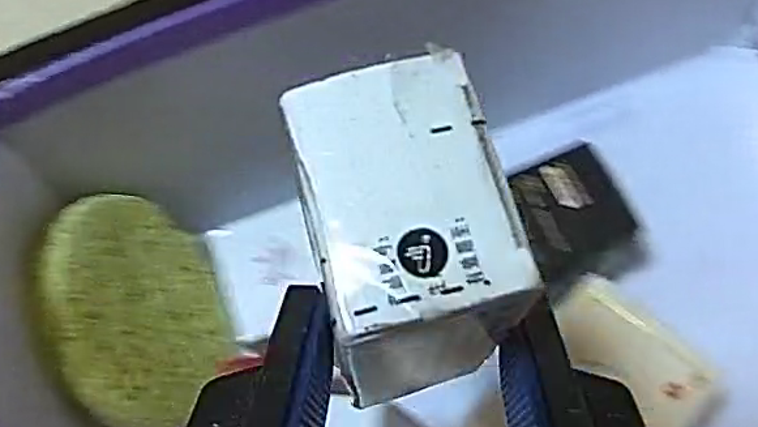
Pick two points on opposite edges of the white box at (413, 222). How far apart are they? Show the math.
Physical size ≈ 2.3 cm
Opposite edges: (315, 251), (509, 195)
Apparent size = √((509 − 315)² + (251 − 195)²) = 202 px
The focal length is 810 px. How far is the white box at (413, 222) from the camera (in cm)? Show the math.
Distance = focal length × physical size / apparent size = 810 × 2.3 / 202 = 9.2 cm
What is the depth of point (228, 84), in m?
0.233
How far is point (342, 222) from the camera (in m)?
0.088
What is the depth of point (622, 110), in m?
0.318
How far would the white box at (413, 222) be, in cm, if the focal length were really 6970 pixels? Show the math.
Distance = focal length × physical size / apparent size = 6970 × 2.3 / 202 = 79.4 cm
